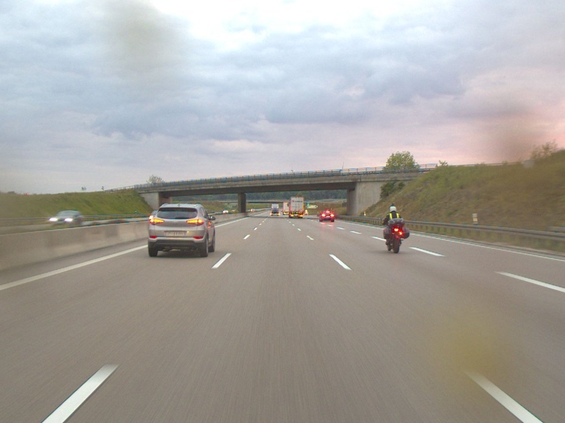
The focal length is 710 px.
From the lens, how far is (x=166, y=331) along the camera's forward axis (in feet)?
30.3

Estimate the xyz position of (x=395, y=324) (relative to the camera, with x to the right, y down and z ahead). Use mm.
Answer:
(1594, 1514, 9898)

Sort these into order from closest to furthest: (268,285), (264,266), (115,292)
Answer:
(115,292) → (268,285) → (264,266)

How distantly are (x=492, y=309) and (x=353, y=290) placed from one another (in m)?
3.31

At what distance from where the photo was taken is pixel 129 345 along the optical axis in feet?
27.5

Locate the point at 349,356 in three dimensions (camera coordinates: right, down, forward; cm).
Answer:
(73, 151, 772)

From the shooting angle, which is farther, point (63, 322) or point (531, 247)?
point (531, 247)

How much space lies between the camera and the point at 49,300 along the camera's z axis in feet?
40.5

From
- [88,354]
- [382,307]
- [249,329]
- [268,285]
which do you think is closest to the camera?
[88,354]

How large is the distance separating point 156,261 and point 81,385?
1516 centimetres

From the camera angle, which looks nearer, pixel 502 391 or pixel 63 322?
pixel 502 391

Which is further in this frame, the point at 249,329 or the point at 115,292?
the point at 115,292

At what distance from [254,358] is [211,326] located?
7.11ft

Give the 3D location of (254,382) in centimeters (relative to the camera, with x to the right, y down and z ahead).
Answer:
(-26, 150, 652)

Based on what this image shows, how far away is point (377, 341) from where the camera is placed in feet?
28.4

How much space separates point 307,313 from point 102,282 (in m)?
6.07

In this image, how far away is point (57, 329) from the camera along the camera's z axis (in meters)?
9.46

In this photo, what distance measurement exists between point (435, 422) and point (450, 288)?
956 centimetres

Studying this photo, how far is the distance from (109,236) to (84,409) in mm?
22810

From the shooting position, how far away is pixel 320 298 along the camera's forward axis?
1268 cm

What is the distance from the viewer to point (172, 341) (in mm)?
8631

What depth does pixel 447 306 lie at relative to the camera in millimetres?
11786

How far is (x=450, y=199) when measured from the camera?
7053 centimetres
